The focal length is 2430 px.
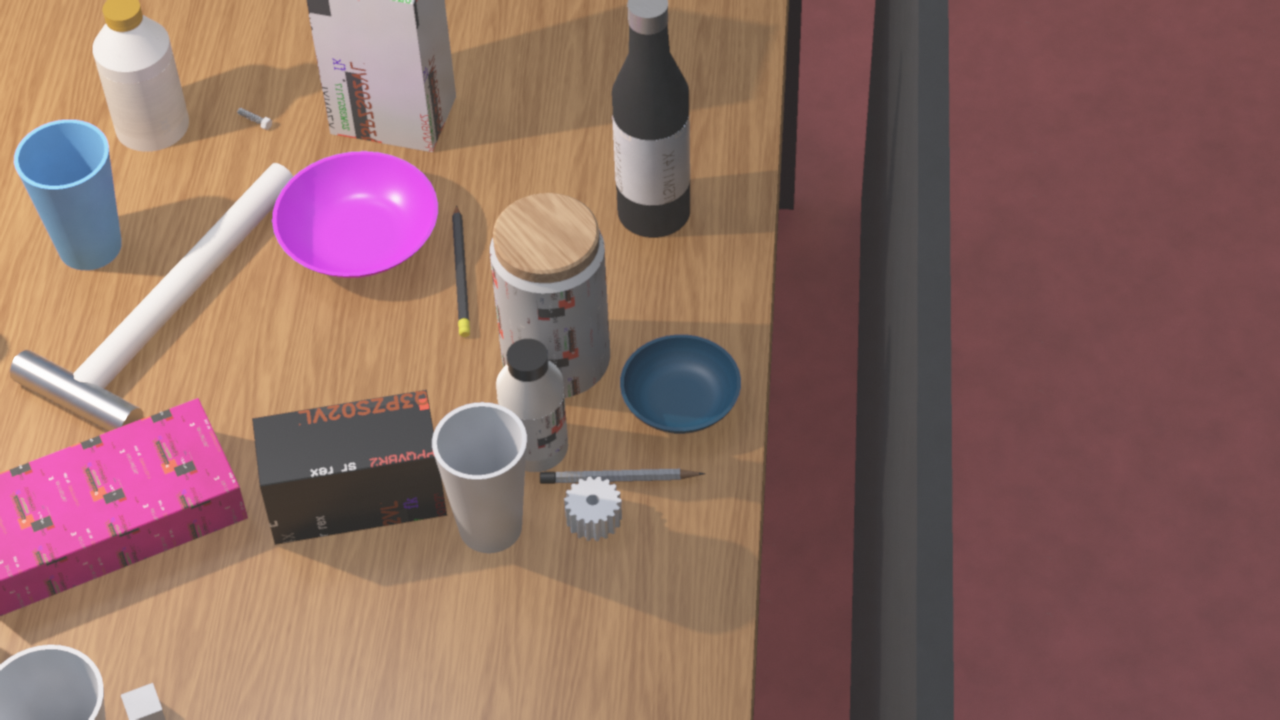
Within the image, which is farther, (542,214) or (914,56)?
(542,214)

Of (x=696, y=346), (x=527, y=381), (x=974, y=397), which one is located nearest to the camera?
(x=527, y=381)

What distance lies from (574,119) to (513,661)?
0.528 metres

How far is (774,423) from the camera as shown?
9.019 feet

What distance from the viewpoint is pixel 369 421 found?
176.3 centimetres

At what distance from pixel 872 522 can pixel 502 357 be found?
39.7 cm

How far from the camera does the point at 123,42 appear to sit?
195.4cm

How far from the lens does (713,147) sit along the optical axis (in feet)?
6.640

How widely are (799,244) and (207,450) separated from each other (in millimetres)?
1246

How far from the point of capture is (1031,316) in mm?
2835

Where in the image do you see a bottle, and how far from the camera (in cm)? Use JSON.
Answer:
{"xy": [139, 78], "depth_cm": 197.0}

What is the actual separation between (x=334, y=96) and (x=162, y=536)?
0.426 metres

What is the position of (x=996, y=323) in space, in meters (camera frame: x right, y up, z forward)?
(0.415, 0.042, 2.830)

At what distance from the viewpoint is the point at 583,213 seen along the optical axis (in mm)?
1779

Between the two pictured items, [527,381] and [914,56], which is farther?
[527,381]

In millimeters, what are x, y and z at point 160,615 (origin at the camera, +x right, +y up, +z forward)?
(-346, -185, 1756)

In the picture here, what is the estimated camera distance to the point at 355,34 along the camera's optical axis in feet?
6.358

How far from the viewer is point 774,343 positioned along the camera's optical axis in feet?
9.251
